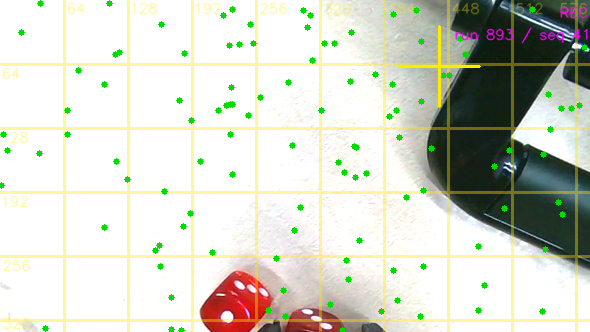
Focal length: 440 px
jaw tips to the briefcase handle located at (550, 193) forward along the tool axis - 0.6 cm
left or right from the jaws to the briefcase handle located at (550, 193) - right
